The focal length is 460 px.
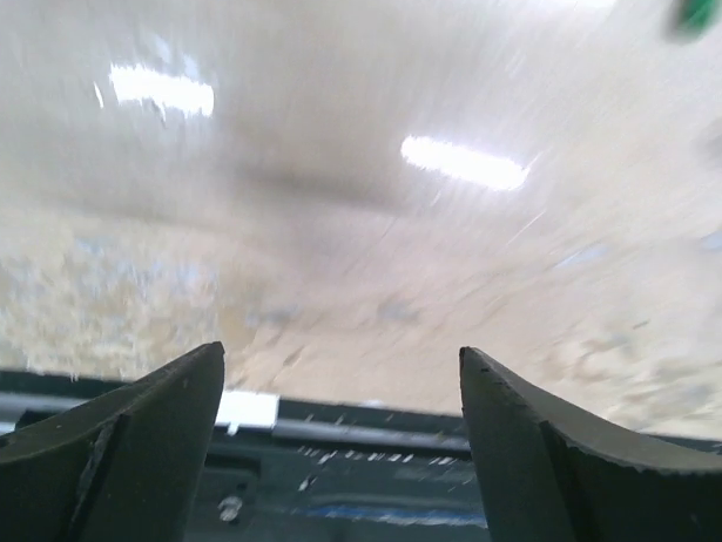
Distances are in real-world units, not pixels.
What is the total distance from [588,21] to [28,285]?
0.25 meters

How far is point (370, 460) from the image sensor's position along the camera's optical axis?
284 mm

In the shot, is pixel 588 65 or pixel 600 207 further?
pixel 600 207

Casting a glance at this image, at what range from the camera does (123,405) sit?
0.297 feet

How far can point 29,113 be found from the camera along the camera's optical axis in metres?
0.16

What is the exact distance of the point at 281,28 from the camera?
15.3 centimetres

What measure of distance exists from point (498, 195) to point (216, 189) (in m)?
0.12

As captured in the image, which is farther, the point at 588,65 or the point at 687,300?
the point at 687,300

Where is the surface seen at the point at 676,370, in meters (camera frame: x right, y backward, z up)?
(0.190, -0.269, -0.060)

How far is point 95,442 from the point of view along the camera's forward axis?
0.246 feet

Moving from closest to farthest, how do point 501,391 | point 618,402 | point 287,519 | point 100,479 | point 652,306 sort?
point 100,479
point 501,391
point 652,306
point 618,402
point 287,519

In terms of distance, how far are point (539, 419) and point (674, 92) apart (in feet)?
0.52

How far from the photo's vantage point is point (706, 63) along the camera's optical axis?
0.561 feet

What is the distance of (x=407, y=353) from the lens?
9.49 inches

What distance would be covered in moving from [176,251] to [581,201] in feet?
0.58

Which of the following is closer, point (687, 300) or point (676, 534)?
point (676, 534)

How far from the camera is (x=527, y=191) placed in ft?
0.64

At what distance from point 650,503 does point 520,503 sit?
45mm

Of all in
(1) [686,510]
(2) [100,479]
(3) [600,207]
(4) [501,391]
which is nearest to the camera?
(1) [686,510]

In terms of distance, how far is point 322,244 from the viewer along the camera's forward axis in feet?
0.66

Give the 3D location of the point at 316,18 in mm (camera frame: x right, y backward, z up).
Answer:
(-15, -152, 84)

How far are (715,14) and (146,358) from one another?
277mm

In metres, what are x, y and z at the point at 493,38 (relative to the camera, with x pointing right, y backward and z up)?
(0.047, -0.160, 0.082)
